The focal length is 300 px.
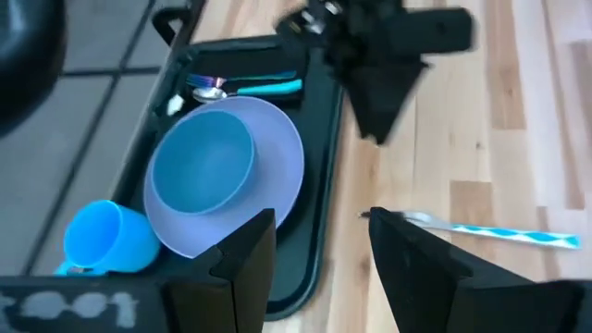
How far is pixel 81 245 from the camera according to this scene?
0.382m

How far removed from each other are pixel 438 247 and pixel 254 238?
0.047 meters

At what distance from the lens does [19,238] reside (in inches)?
67.78

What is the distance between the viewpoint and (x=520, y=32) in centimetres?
43.0

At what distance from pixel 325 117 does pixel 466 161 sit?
20.3 centimetres

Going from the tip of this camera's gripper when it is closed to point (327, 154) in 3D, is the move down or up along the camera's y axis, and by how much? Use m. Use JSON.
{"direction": "up", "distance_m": 0.041}

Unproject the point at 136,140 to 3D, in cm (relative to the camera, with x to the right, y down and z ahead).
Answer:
(-28.6, -5.2, 52.8)

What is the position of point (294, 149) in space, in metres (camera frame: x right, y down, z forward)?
(-0.005, -0.028, 0.428)

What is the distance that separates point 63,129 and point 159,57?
31.58 inches

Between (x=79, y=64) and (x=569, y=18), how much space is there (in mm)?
2776

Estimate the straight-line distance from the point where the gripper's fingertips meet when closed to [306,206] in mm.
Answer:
301

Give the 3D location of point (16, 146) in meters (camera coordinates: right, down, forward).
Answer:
(-1.950, -0.158, 2.053)

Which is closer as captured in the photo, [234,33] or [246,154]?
[246,154]

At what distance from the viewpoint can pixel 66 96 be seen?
6.945ft

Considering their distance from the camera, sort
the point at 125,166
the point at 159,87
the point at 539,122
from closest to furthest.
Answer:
the point at 539,122 → the point at 125,166 → the point at 159,87

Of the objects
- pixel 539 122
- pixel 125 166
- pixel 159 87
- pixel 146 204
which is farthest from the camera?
pixel 159 87

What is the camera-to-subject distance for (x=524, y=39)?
42.4 centimetres

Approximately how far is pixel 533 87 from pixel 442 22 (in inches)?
11.83

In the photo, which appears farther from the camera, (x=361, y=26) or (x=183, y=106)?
(x=183, y=106)

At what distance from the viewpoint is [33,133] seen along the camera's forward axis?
2056 mm

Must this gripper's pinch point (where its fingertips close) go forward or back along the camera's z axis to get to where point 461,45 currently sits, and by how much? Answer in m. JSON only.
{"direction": "forward", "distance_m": 0.085}

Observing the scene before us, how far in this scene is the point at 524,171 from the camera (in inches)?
14.01

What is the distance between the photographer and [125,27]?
7.409ft

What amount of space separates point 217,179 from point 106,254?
0.543 feet

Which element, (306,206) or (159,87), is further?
(159,87)

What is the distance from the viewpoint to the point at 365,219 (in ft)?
1.261

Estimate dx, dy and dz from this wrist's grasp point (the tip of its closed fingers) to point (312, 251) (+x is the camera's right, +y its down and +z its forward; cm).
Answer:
(0.8, 8.3, 26.6)
